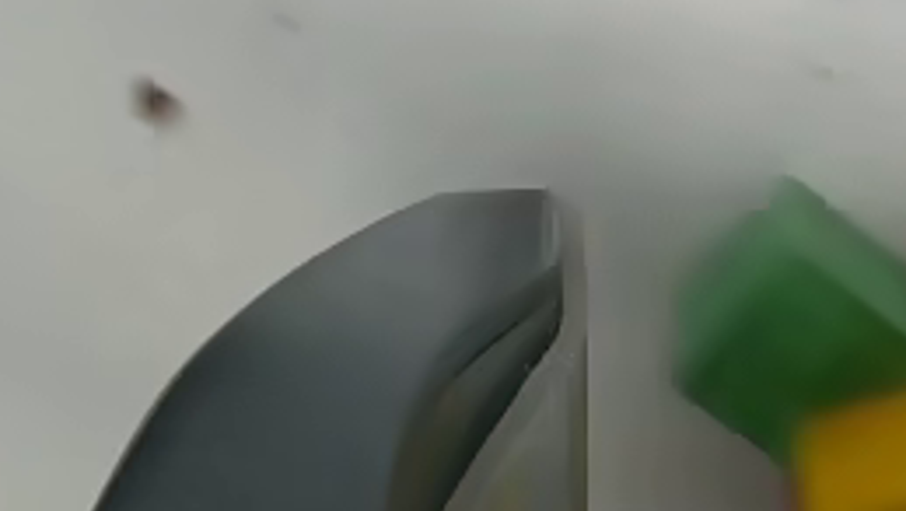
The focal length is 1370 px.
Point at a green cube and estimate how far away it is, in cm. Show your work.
Position in the image: (799, 316)
Endpoints: (729, 427), (878, 242)
Apparent size = sqrt((878 - 729)^2 + (427 - 242)^2) = 238 px
True size: about 5.1 cm
Distance from the camera = focal length * true size / apparent size = 1370 * 5.1 / 238 = 29.4 cm
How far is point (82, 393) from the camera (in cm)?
33.8
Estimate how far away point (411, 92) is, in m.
0.292
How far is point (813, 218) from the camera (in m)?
0.282
